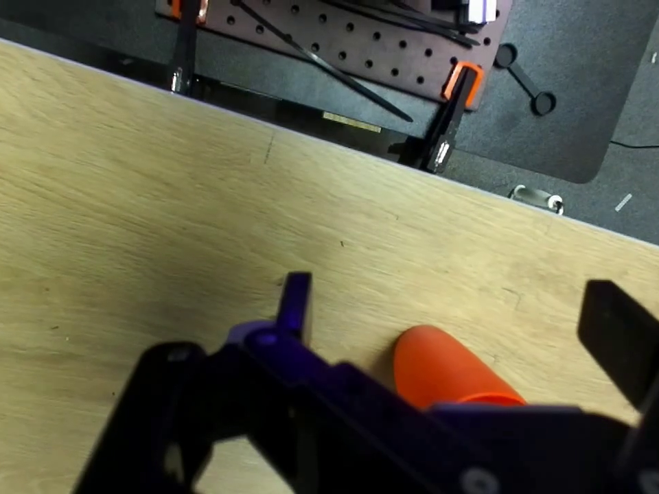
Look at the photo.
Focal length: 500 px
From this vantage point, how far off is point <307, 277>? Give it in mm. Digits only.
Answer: 150
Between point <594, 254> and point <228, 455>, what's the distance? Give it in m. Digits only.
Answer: 0.365
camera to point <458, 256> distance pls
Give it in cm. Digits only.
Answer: 42.3
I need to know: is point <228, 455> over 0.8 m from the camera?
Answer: no
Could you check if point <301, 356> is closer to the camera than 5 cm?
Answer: no
